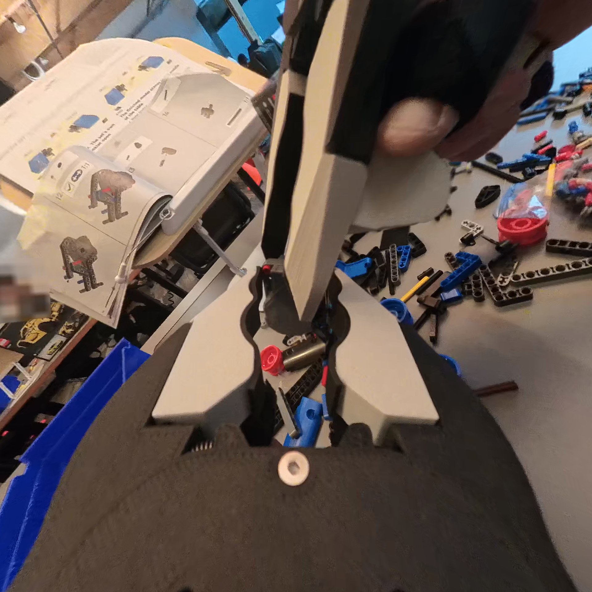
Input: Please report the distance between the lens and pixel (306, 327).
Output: 15.2 centimeters
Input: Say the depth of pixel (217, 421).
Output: 6.4 centimeters
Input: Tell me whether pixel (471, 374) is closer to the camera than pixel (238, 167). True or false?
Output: True
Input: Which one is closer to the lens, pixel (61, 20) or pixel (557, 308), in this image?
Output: Pixel (557, 308)
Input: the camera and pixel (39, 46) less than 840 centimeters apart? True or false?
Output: True
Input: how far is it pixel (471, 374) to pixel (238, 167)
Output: 34.0 centimeters
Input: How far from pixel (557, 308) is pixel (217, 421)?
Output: 22.8 centimeters
